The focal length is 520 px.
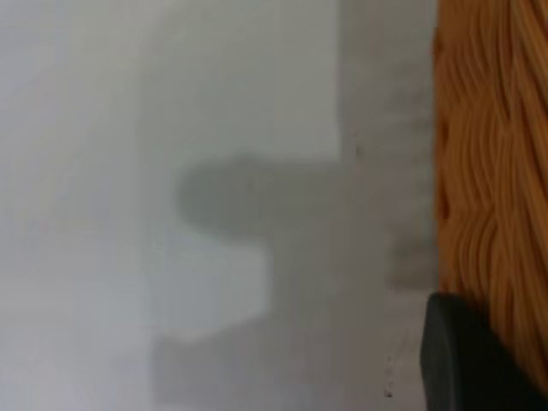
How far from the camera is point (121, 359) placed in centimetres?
20.8

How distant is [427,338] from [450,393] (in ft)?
0.123

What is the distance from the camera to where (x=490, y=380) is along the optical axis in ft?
0.295

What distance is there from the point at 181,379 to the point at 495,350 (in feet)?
0.456

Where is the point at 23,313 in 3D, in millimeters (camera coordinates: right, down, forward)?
(-101, 40, 210)

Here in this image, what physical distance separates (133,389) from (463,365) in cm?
15.0

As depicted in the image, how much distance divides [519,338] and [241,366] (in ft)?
0.414

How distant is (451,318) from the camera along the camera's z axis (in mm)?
111

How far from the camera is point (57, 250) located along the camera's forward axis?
0.210 metres

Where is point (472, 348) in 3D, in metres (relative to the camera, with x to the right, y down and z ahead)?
(0.036, 0.026, 0.100)

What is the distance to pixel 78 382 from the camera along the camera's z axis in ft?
0.681

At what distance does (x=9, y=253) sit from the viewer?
8.33 inches

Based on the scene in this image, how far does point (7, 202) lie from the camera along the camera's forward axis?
8.34 inches

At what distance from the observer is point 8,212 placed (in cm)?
21.2

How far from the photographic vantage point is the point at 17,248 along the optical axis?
21.1 centimetres

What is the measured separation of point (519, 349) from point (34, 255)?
0.180 metres

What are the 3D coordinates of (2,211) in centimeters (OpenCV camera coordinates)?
(-11.1, 0.0, 21.2)
